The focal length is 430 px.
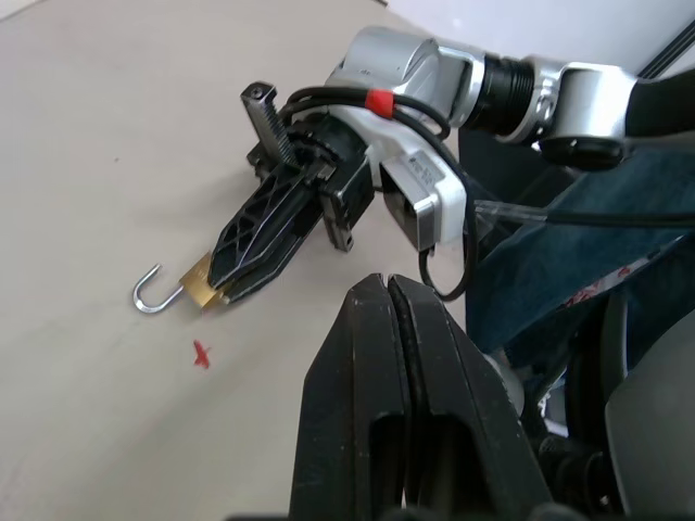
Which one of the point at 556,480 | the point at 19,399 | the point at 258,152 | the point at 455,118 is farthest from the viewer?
the point at 556,480

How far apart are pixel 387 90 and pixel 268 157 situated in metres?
0.072

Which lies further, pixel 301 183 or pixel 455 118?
pixel 455 118

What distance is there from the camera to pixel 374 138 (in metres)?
0.220

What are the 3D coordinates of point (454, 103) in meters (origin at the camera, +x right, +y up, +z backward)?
(0.074, 0.104, -0.286)

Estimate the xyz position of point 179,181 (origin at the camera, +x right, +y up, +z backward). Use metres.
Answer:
(-0.107, 0.050, -0.278)

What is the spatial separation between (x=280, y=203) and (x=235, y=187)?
0.092 m

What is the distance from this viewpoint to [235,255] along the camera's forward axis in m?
0.210

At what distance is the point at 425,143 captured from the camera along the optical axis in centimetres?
21.4

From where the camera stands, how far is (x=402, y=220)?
0.726 ft

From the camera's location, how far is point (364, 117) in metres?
0.225

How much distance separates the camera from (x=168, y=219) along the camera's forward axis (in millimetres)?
257

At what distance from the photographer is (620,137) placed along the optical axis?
289mm

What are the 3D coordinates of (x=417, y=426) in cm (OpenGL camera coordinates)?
(1.1, -2.5, -6.3)

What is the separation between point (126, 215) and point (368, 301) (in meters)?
0.215

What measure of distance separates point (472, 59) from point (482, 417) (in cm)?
26.6

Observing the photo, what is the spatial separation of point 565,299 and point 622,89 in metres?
0.489

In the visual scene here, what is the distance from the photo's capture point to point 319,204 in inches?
9.07

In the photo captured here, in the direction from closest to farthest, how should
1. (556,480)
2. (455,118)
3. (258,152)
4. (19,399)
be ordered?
1. (19,399)
2. (258,152)
3. (455,118)
4. (556,480)

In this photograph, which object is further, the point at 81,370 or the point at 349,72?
the point at 349,72

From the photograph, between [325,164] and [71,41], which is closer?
[325,164]

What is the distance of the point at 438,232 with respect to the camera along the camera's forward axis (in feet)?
0.694
